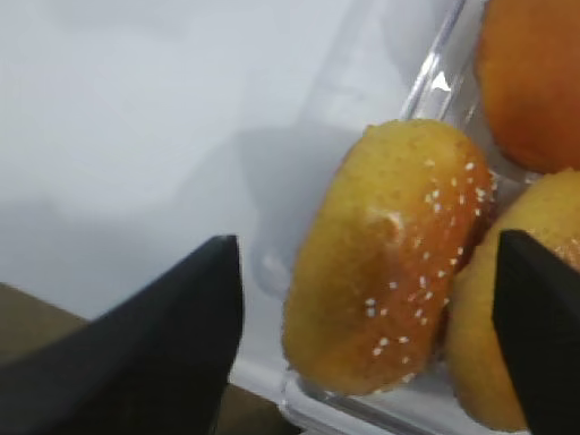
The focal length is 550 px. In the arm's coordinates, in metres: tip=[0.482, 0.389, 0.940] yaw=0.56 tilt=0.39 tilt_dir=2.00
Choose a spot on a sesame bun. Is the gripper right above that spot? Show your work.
Sesame bun: at (385, 255)
Going straight down, the gripper lands at: (360, 269)
Error right in the picture ≈ 0.007 m
Error up in the picture ≈ 0.004 m
Picture right, in the arm's axes = (cos(yaw), sin(yaw)) = (cos(0.56), sin(0.56)) = (0.847, 0.531)
Picture up, in the arm's axes = (-sin(yaw), cos(yaw)) = (-0.531, 0.847)
Move = error right × picture right + error up × picture up = 0.007 × (0.847, 0.531) + 0.004 × (-0.531, 0.847) = (0.004, 0.007) m
Target = tip + move = (0.482, 0.389) + (0.004, 0.007) = (0.486, 0.396) m
Length of the move = √(0.004² + 0.007²) = 0.008 m
Lined up (within 0.02 m)? 0.008 < 0.02, so yes
